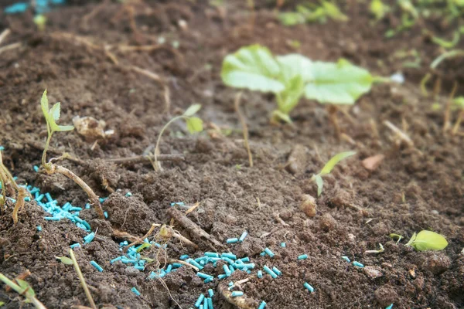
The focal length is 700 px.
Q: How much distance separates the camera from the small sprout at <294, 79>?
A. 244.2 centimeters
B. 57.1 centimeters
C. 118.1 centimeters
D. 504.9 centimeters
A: B
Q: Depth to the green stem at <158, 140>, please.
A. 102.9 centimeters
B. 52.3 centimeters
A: B
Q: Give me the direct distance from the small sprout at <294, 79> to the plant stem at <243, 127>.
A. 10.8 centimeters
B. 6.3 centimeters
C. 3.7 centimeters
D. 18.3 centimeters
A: B
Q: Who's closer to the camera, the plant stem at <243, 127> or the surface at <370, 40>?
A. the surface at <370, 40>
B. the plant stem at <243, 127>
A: B
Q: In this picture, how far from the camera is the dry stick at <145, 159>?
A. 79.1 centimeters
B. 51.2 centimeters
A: B
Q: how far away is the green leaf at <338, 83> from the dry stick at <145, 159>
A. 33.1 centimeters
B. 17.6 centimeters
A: B
